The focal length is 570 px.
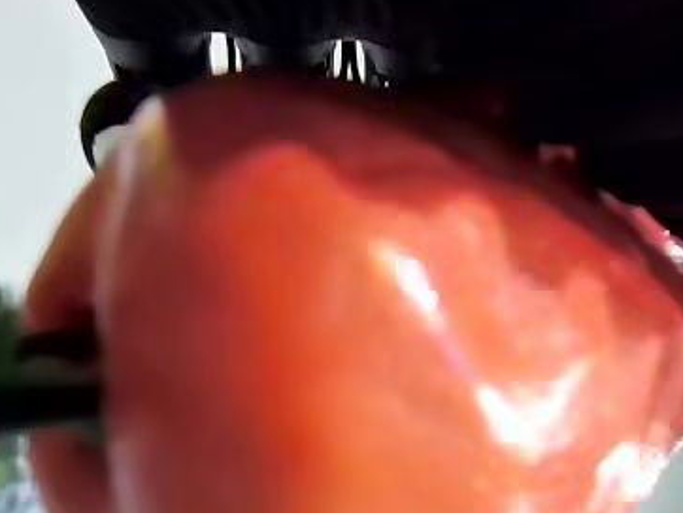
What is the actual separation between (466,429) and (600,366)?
0.071 feet

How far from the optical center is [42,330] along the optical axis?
71 mm

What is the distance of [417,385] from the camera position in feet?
0.19

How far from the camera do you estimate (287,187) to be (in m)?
0.06

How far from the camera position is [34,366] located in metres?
0.07

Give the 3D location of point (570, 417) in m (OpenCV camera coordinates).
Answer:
(0.028, 0.020, 0.066)

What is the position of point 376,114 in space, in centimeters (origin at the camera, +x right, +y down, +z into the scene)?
(0.4, -1.7, 6.9)

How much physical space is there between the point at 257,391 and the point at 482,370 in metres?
0.02

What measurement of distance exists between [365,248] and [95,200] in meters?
0.04

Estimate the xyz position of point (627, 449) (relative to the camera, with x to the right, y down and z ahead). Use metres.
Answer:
(0.039, 0.027, 0.072)

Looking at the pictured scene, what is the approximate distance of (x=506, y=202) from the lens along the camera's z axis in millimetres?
66

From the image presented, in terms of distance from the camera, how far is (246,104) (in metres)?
0.07

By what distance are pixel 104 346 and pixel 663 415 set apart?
7.4cm

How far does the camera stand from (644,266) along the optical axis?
7.2cm

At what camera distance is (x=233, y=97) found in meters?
0.07

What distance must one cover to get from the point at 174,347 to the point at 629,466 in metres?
0.06

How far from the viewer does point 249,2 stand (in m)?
0.07
